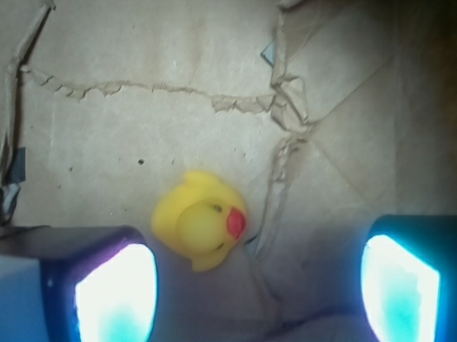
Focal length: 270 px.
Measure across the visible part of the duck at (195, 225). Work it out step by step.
Real size ≈ 3.1 cm
Edges: (173, 250), (231, 187)
Size in pixels = sqrt((231 - 173)^2 + (250 - 187)^2) = 86 px
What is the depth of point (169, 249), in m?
0.106
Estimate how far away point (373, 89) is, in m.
0.112
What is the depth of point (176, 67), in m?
0.111
